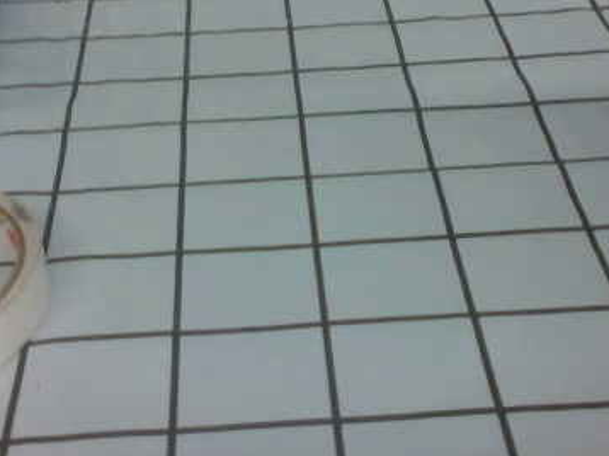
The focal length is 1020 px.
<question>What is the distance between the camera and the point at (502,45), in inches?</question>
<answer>Close to 18.2in.</answer>
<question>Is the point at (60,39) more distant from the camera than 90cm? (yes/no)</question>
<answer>No.</answer>
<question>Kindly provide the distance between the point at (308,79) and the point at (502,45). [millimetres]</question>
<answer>Straight line: 91mm.</answer>
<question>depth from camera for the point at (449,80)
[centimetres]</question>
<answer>About 43.9cm from the camera.</answer>
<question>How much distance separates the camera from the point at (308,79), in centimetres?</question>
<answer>Its depth is about 43.9cm.</answer>
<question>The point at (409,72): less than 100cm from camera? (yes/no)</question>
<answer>Yes.</answer>
